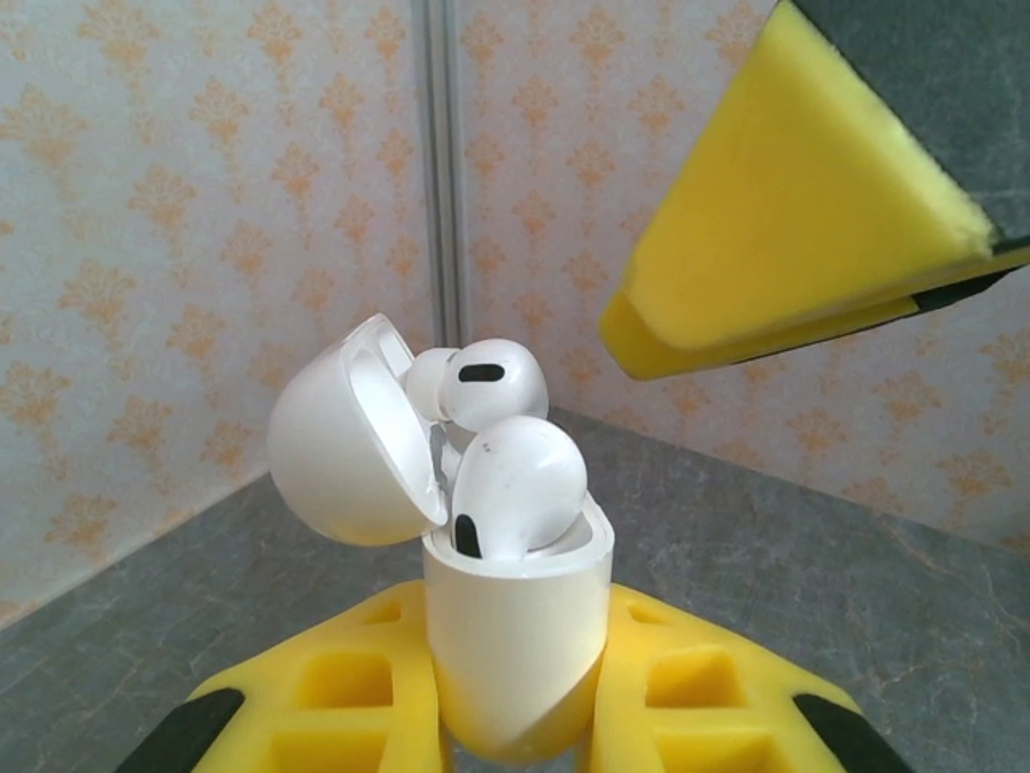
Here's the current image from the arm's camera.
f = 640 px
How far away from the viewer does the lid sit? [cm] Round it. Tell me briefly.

Roughly 6 cm.

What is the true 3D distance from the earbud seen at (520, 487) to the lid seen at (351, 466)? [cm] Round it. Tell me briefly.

The distance is about 2 cm.

